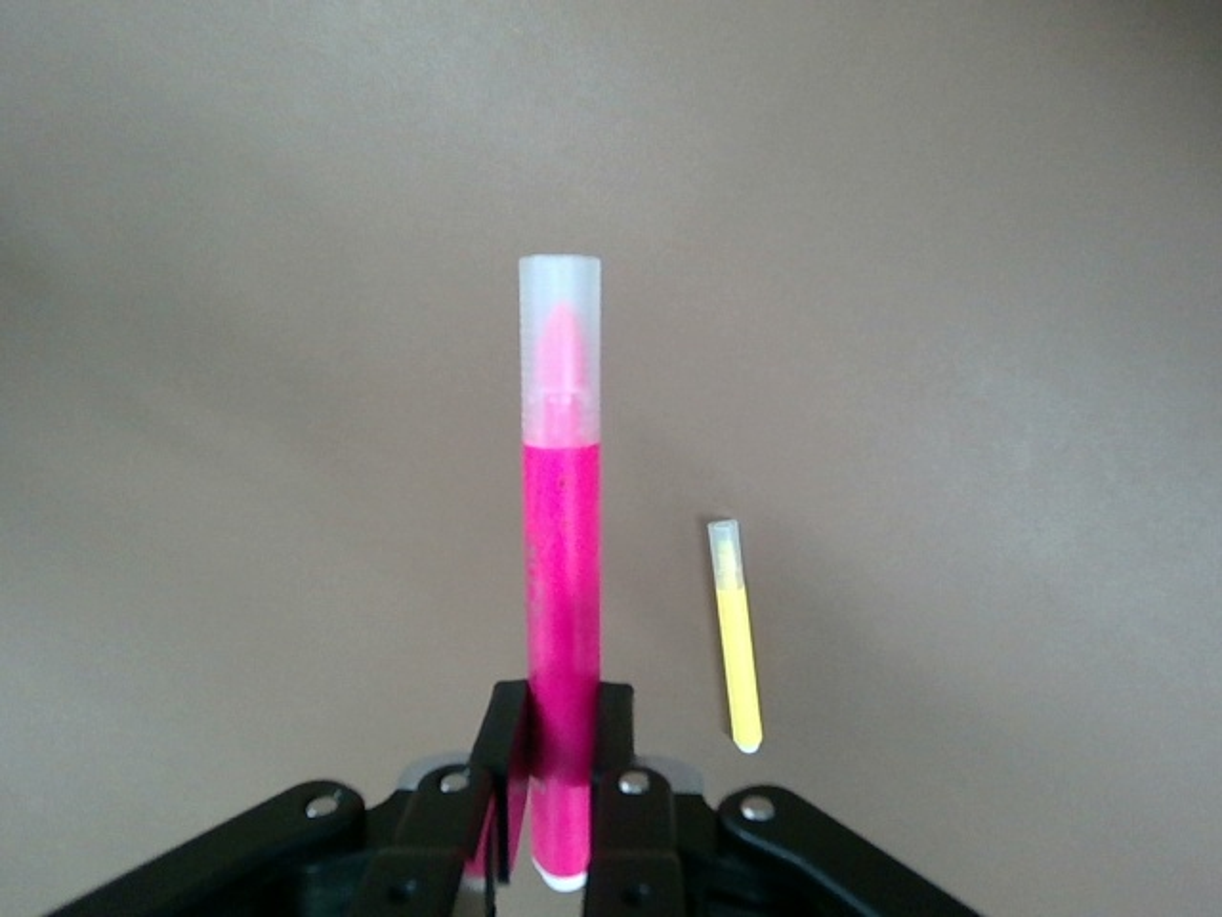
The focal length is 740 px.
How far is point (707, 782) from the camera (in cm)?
42.2
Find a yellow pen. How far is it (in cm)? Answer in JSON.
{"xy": [734, 640], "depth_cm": 39.2}
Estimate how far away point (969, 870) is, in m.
0.430
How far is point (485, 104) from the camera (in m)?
0.348
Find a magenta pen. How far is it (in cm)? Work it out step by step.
Position in the image: (562, 574)
Endpoints: (526, 573), (600, 573)
Size in the image = 600 - 526 = 74 px
Actual size ≈ 1.5 cm
Distance = focal length × actual size / size in the image = 740 × 1.5 / 74 = 15.0 cm
